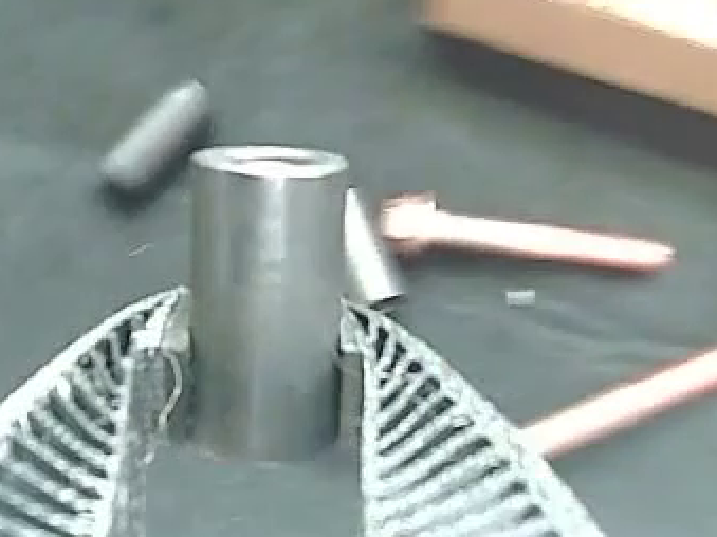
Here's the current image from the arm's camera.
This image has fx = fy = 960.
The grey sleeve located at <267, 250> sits 11.5 cm from the camera.
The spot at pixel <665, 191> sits 29.5 cm from the camera.
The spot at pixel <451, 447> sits 10.3 cm from the camera.
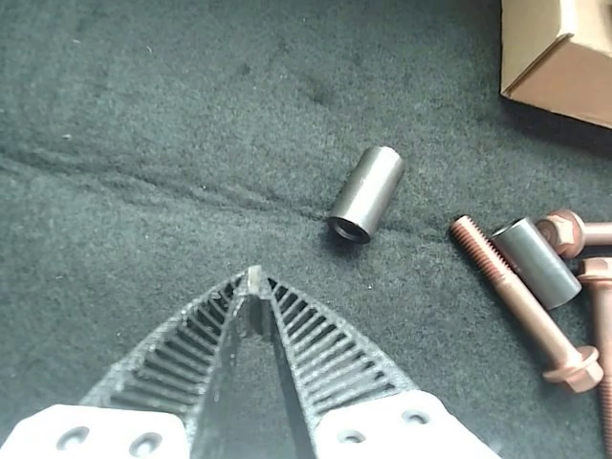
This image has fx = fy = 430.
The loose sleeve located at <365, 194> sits 15.3 cm from the camera.
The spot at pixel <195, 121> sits 16.8 cm from the camera.
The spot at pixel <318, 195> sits 16.8 cm from the camera.
